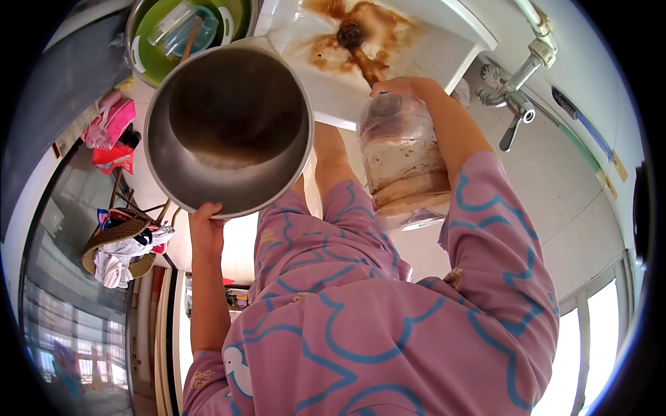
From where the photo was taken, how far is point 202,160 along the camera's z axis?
36.1 centimetres

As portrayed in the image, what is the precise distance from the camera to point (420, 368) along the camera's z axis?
118 millimetres

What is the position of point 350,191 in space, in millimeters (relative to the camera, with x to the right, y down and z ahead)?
(70, -61, 559)

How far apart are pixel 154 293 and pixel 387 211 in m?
2.979

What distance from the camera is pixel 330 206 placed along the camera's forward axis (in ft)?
1.857

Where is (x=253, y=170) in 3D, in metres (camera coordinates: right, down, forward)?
(-0.138, -0.087, 0.393)

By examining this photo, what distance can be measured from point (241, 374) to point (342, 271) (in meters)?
0.192

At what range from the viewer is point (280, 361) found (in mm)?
153

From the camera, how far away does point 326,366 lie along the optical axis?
0.142 metres

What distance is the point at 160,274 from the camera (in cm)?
218.4

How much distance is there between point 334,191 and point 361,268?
1.008ft

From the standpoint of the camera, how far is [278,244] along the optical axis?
18.43 inches

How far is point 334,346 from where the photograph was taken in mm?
157

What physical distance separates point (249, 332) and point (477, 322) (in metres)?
0.218

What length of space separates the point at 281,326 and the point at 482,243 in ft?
0.719

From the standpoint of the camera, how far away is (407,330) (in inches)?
5.94

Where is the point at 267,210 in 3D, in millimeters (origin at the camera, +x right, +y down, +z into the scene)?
(-151, -12, 549)
